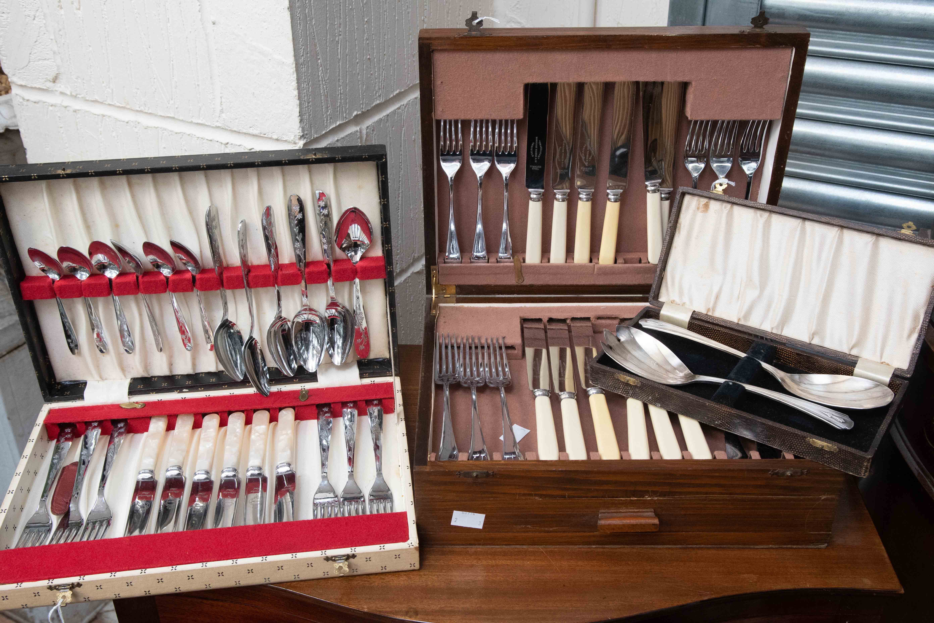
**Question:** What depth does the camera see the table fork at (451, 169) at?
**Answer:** 36.7 in

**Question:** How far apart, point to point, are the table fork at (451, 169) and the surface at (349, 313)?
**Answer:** 7.8 in

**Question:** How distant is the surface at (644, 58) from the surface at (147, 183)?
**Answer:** 20.4 in

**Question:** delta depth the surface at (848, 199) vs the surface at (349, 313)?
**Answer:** 13.0 in

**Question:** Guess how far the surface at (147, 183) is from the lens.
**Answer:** 32.4 in

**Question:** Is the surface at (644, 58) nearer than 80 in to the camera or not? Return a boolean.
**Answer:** true

